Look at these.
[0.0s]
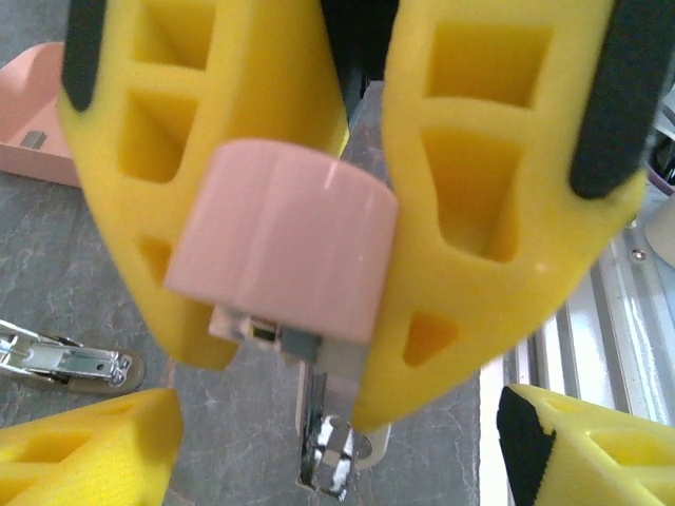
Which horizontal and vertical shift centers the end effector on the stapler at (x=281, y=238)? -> 5 millimetres left, 58 millimetres up
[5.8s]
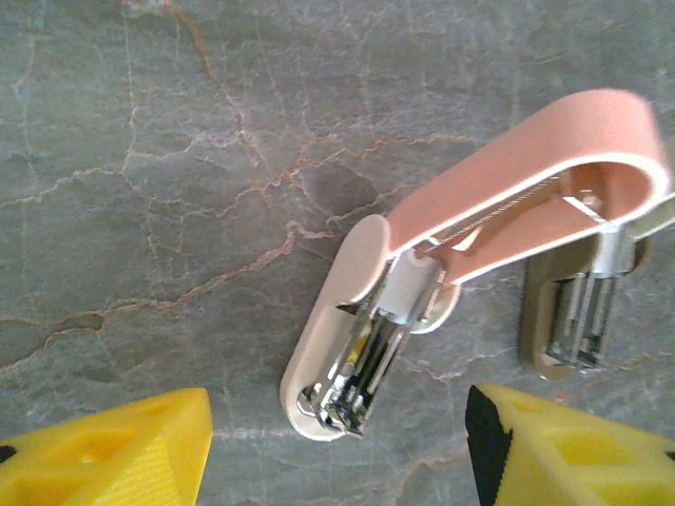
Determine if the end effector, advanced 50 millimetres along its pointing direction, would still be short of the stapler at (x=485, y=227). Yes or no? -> No
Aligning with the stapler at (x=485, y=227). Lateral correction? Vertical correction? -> 34 millimetres right, 36 millimetres up
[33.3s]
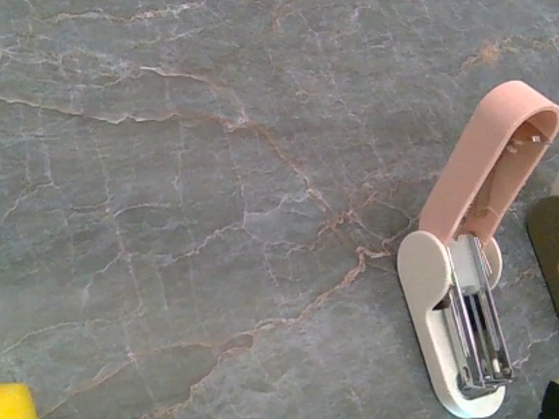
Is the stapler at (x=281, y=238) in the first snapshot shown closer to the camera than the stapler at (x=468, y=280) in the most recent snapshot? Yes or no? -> Yes
